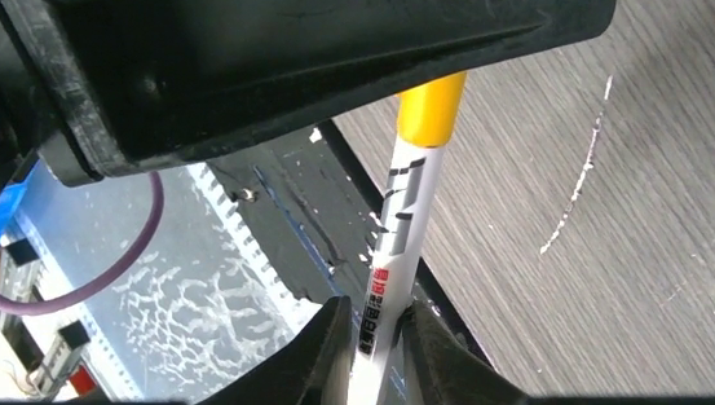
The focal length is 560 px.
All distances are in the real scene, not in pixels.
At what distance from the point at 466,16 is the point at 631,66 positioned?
0.441 ft

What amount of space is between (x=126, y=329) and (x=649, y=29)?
553 millimetres

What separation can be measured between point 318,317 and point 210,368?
1.329 feet

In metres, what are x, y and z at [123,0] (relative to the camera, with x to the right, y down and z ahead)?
(-0.030, -0.026, 0.076)

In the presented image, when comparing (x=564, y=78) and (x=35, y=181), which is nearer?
(x=564, y=78)

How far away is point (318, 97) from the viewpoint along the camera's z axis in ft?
0.273

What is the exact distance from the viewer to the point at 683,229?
7.84 inches

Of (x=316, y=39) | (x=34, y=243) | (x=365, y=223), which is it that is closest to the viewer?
(x=316, y=39)

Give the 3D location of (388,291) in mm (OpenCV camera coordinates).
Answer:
(8, 21, 132)

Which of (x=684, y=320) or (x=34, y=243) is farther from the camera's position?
(x=34, y=243)

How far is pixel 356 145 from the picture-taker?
11.47 inches

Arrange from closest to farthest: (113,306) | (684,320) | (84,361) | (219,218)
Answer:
(684,320) → (219,218) → (113,306) → (84,361)

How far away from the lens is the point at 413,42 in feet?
0.285

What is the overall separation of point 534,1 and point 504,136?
0.496 feet

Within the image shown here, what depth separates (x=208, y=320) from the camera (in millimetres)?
457

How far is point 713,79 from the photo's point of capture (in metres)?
0.178

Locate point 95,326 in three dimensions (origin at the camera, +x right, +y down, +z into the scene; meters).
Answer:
(-0.296, 0.141, 0.636)

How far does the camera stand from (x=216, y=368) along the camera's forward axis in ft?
1.579

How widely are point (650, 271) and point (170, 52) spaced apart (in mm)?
199

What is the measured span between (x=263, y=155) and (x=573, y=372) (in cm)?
20.9

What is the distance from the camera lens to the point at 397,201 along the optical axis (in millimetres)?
123

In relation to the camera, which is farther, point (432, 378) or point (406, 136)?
point (406, 136)

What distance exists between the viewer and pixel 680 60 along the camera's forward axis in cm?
18.2
